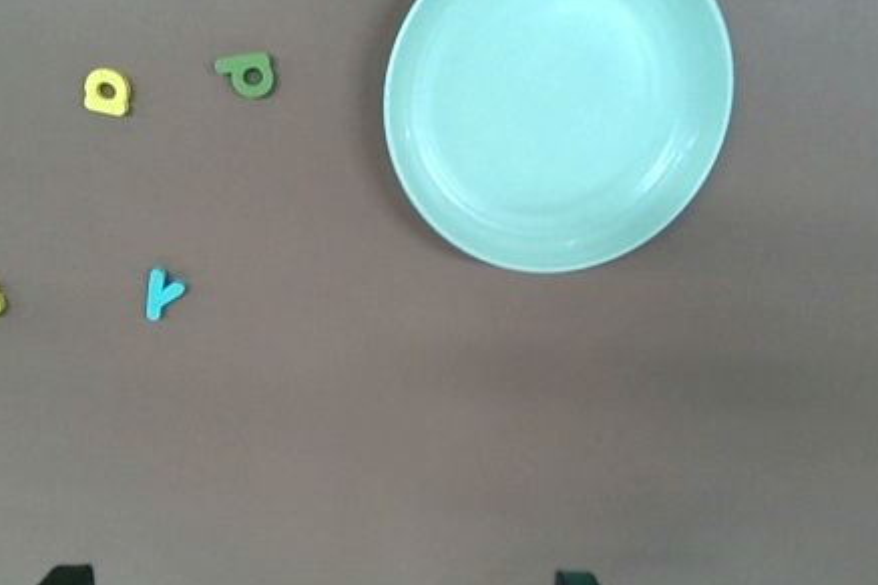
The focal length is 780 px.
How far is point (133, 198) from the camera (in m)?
0.49
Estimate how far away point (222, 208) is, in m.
0.49
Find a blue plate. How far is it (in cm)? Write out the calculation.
Location: (559, 99)
Endpoints: (386, 92), (732, 92)
Apparent span = 732 - 386 = 346 px
Physical span: about 19.6 cm
Depth = focal length * physical span / apparent span = 780 * 19.6 / 346 = 44.2 cm
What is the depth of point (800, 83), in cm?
46.1
